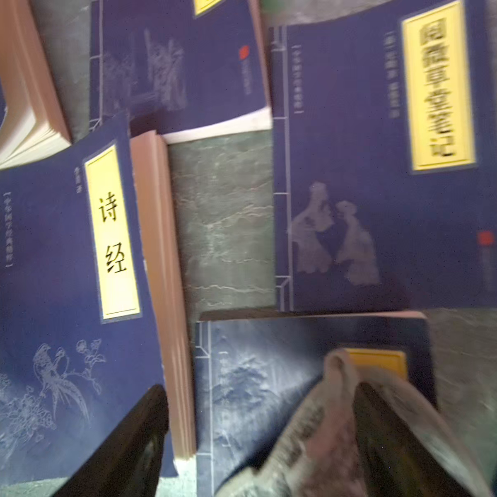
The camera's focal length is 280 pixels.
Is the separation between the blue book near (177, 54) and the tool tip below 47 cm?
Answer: Yes
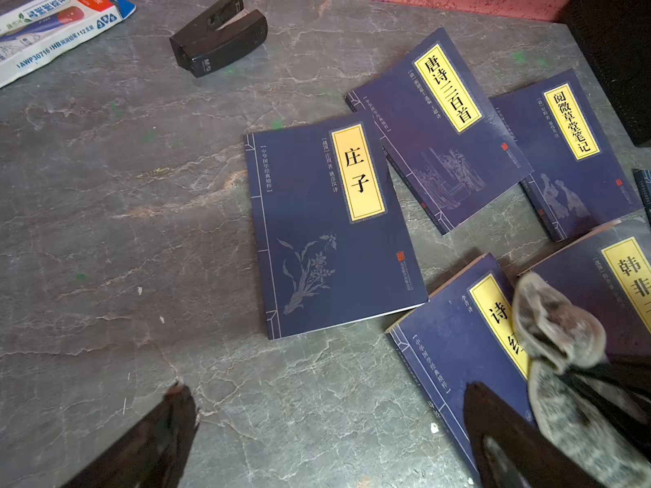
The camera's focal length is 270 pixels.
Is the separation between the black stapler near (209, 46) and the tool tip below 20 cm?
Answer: No
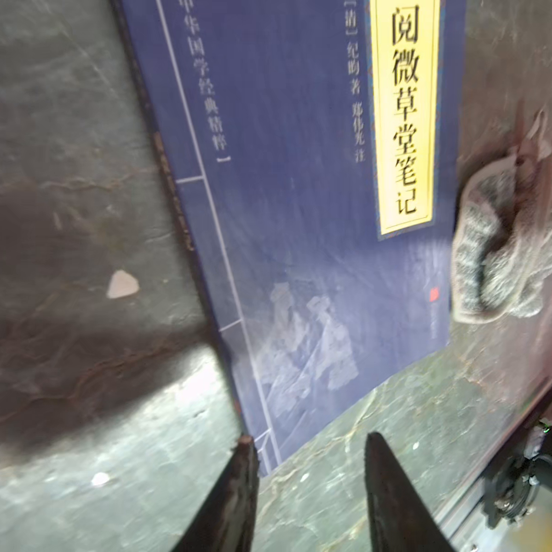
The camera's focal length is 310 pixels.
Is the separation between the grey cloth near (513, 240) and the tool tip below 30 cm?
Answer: Yes
